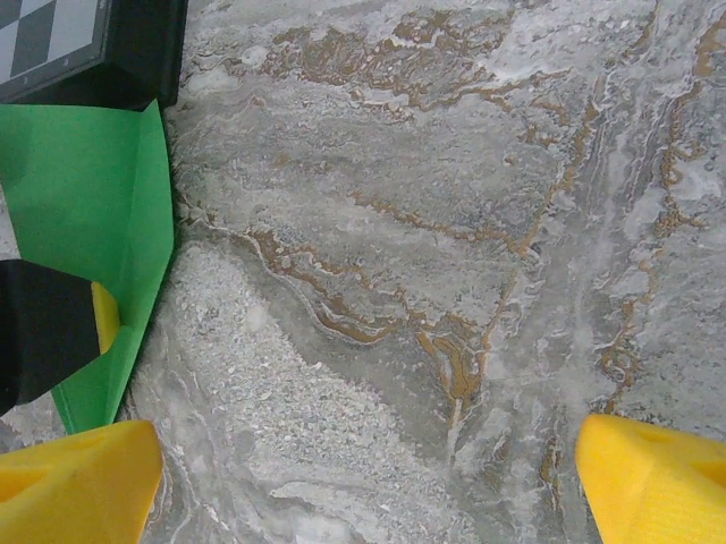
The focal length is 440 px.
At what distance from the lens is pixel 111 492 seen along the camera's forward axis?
78 mm

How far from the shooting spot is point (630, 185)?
14.0cm

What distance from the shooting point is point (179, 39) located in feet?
0.838

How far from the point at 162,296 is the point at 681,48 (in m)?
0.241

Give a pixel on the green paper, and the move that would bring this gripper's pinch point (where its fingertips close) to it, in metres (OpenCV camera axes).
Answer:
(79, 194), offset (-0.149, -0.076, 0.135)

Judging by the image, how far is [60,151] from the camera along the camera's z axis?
22.4 cm

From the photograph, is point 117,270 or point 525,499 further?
point 117,270

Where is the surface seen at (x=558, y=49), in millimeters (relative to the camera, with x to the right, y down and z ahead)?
(69, -80, 157)

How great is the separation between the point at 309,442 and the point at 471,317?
8.3 cm

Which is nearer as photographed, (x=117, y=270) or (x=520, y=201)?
(x=520, y=201)

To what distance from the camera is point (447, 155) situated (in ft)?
0.558

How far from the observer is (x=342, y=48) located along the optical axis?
0.203 m

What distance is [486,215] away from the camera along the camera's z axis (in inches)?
6.29

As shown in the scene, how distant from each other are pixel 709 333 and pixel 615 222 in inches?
1.61

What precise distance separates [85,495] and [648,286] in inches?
5.85

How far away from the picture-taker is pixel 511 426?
0.474ft

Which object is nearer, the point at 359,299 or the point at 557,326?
the point at 557,326

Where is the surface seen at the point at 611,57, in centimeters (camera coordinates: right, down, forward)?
(8.4, -7.3, 14.8)
